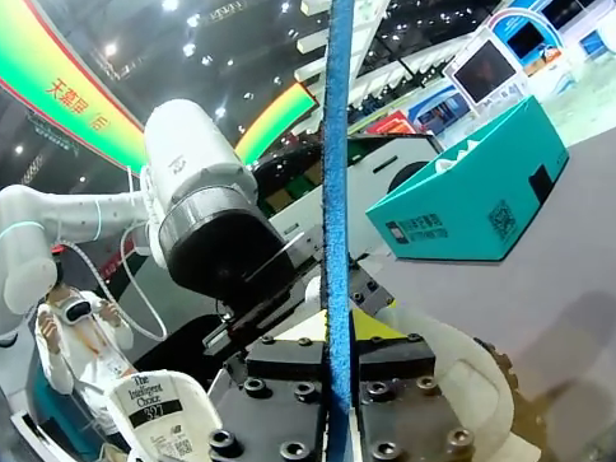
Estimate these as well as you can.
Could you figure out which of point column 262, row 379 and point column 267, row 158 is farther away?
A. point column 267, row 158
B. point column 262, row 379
A
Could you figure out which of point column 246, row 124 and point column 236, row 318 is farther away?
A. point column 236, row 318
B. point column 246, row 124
B
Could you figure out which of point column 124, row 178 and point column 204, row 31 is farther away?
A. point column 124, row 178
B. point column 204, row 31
A
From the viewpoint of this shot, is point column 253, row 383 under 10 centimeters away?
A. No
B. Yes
B
